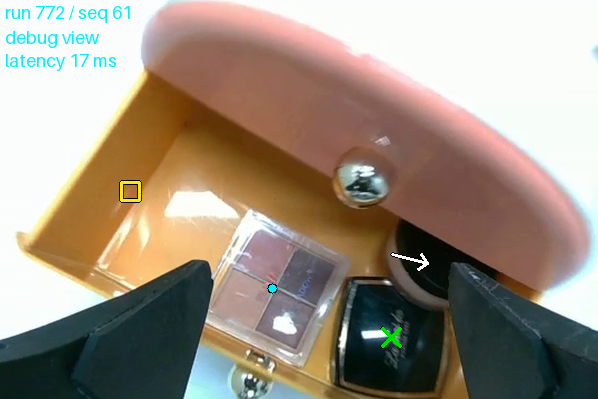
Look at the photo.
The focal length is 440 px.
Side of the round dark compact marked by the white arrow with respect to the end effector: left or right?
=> I'd say right.
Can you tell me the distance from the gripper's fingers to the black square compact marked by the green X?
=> The black square compact marked by the green X is 4.5 inches away.
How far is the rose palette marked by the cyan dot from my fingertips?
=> 4.3 inches away.
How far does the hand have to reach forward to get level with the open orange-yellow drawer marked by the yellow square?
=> About 3.1 inches along the axis.
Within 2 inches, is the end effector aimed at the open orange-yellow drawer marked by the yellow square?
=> No.
